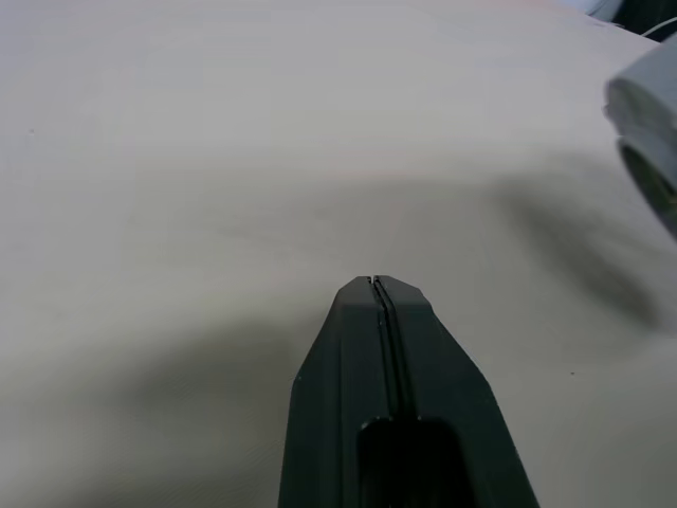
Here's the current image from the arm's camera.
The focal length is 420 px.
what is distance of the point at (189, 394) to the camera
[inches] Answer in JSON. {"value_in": 4.0}
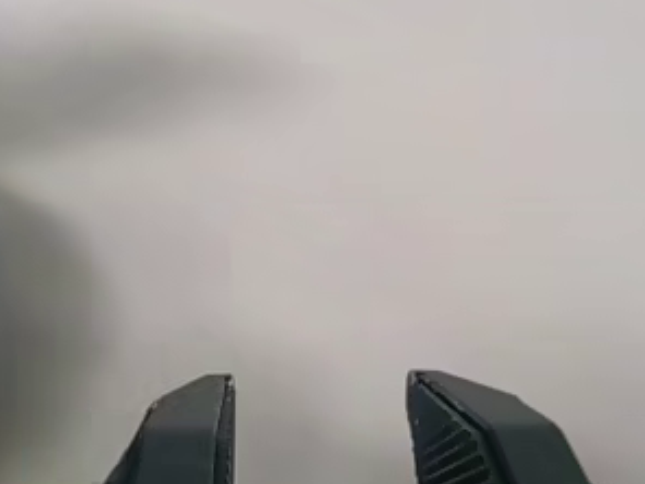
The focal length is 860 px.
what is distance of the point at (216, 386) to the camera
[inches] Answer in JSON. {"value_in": 3.6}
